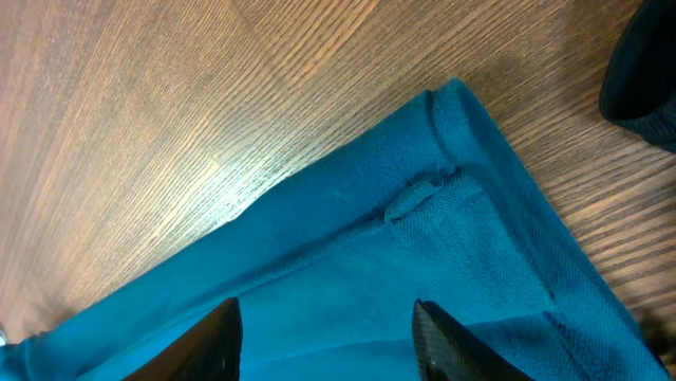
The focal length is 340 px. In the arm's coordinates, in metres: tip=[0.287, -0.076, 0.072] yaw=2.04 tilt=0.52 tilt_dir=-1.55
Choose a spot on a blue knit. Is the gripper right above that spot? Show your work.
Blue knit: pixel (414, 218)
Going straight down, the gripper lands at: (394, 250)
Gap right in the picture ≈ 0.007 m
Gap up in the picture ≈ 0.014 m
Picture right, in the arm's axes = (cos(yaw), sin(yaw)) = (cos(2.04), sin(2.04)) = (-0.452, 0.892)
Picture up, in the arm's axes = (-sin(yaw), cos(yaw)) = (-0.892, -0.452)
Move = gap right * picture right + gap up * picture up = 0.007 * (-0.452, 0.892) + 0.014 * (-0.892, -0.452) = (-0.016, 0.000) m
New position = tip + move = (0.287, -0.076) + (-0.016, 0.000) = (0.271, -0.076) m
Length of the move = sqrt((-0.016)^2 + 0.000^2) = 0.016 m
Lined up (within 0.02 m)? 0.016 < 0.02, so yes
